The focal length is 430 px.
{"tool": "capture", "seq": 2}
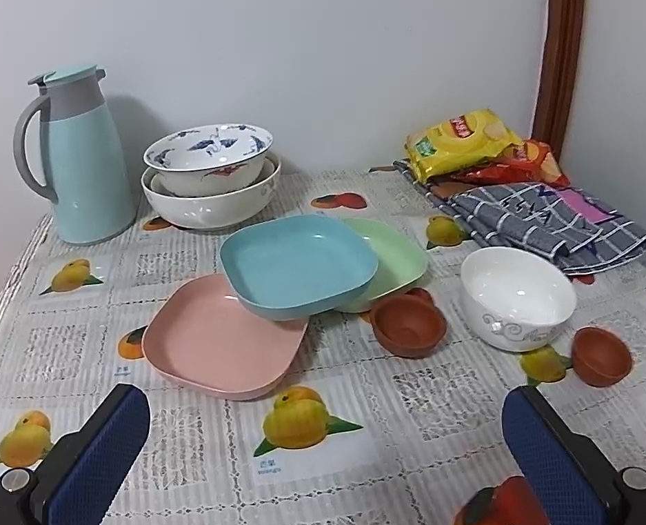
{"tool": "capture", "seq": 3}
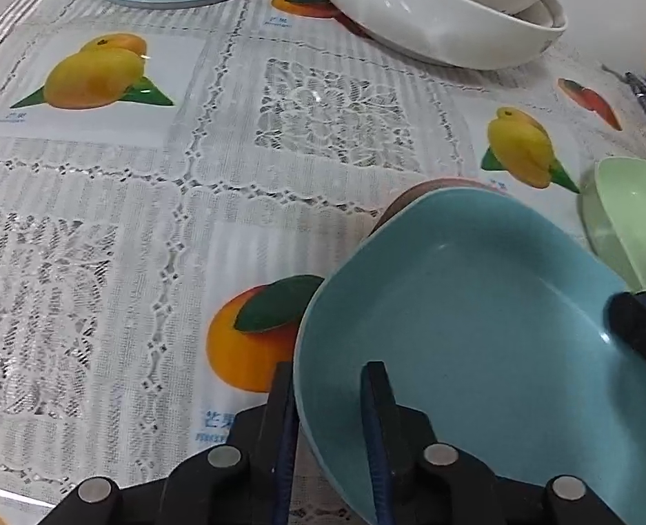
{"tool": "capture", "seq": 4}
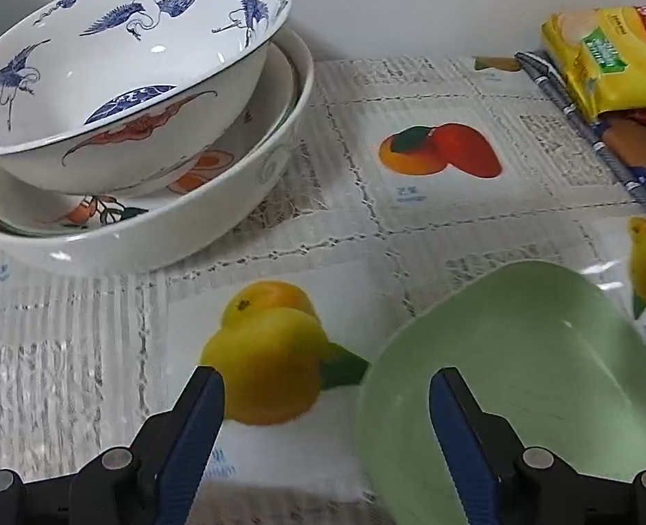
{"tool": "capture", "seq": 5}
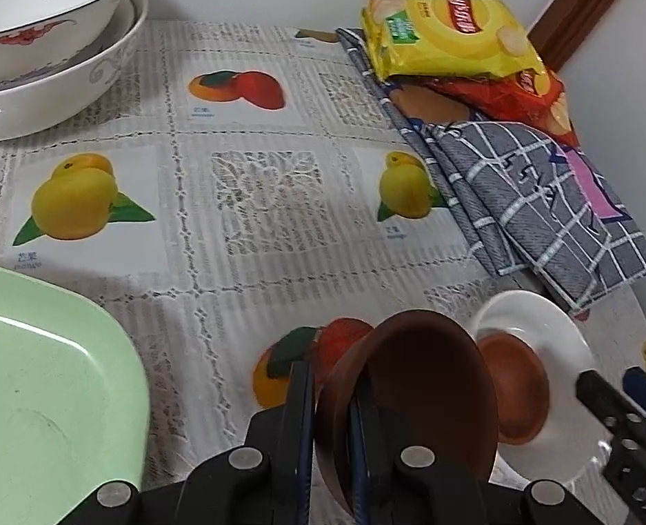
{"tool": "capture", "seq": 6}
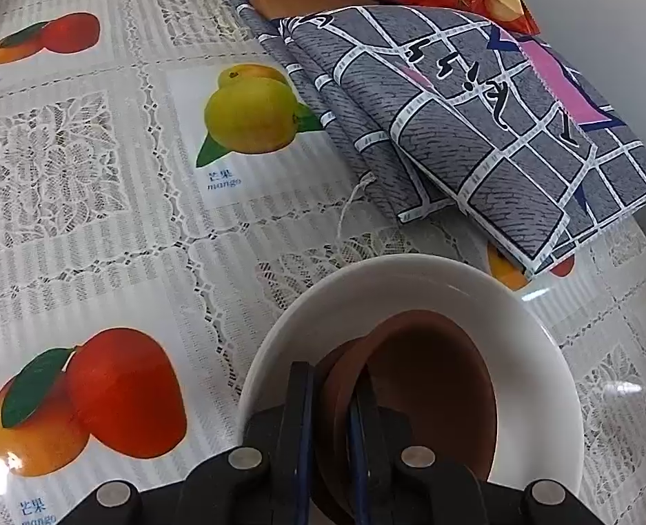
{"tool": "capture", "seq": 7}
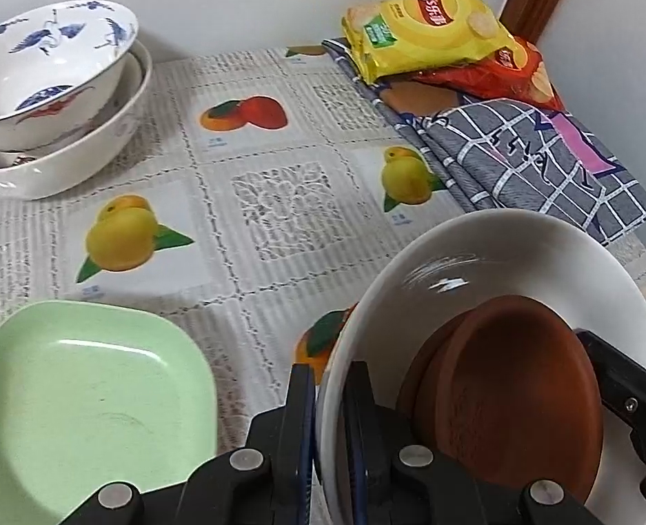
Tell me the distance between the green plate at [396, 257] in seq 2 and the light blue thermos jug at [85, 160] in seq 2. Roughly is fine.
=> 0.42 m
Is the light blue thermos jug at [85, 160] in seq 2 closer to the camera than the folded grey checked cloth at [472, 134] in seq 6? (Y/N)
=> N
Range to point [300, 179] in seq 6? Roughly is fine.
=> 0.21 m
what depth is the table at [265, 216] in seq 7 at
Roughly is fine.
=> 0.32 m
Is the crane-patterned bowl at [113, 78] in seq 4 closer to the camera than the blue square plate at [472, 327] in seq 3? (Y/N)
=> N
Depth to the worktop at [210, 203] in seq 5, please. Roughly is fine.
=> 0.26 m
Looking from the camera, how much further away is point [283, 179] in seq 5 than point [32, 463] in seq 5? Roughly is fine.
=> 0.15 m
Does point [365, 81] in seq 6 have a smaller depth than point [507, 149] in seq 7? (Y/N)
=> Y
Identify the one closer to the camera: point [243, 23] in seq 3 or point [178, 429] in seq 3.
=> point [178, 429] in seq 3
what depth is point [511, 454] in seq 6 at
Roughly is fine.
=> 0.14 m
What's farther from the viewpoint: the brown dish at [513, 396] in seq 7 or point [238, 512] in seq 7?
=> the brown dish at [513, 396] in seq 7
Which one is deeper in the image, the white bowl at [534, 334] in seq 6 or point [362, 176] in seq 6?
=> point [362, 176] in seq 6
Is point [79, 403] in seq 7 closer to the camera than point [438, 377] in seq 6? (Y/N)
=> N
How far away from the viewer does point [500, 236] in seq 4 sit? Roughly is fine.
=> 0.22 m
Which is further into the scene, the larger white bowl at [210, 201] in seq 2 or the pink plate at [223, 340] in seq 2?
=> the larger white bowl
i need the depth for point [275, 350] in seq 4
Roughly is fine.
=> 0.18 m
